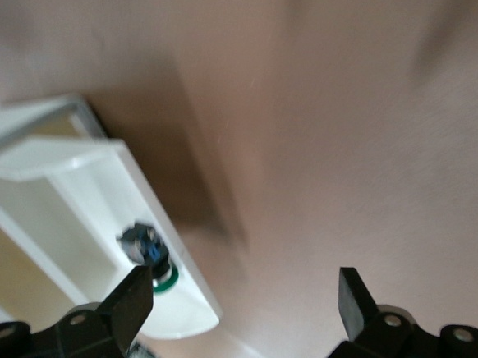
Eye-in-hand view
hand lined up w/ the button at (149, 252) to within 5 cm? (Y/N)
N
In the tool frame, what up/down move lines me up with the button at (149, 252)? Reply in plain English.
For the arm to point straight at the button at (149, 252), its up/down shift in the tool frame is 48 mm down.
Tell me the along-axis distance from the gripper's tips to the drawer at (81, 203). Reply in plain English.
The axial distance from the jaws to the drawer at (81, 203) is 281 mm.
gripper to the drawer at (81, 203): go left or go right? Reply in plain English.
Relative to my fingers, the drawer at (81, 203) is on my left.
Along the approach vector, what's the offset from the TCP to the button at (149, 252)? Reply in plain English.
For the fingertips to be even with the button at (149, 252), the arm must advance 174 mm.
